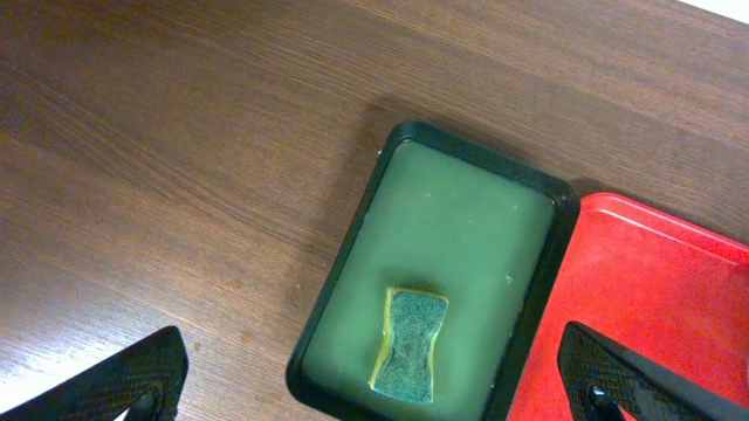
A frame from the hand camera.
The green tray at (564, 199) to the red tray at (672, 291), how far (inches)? 5.7
